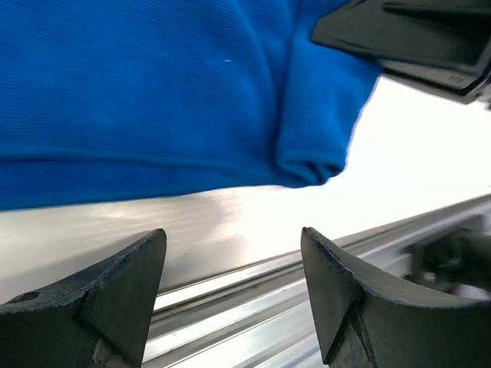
left/right shift for the royal-blue soft cloth towel located at (133,99) - Left by 0.042 meters
fingertip plane to the royal-blue soft cloth towel located at (133,99) - 0.033 meters
